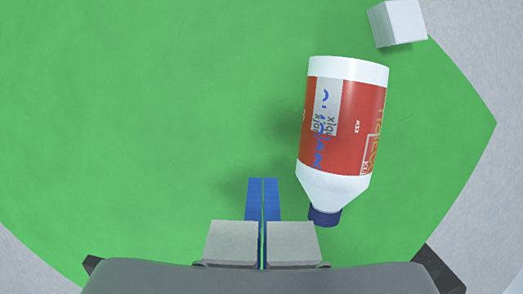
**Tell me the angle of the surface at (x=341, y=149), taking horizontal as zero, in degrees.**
roughly 16°

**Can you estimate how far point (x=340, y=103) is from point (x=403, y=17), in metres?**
roughly 0.103m

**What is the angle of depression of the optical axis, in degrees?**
roughly 75°

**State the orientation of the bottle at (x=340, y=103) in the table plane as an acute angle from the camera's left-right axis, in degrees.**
roughly 85°

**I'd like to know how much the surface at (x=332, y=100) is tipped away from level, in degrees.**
roughly 38°

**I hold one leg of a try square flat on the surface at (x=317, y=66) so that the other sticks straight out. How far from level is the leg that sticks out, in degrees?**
roughly 23°

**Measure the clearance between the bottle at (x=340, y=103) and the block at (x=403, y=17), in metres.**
roughly 0.025m

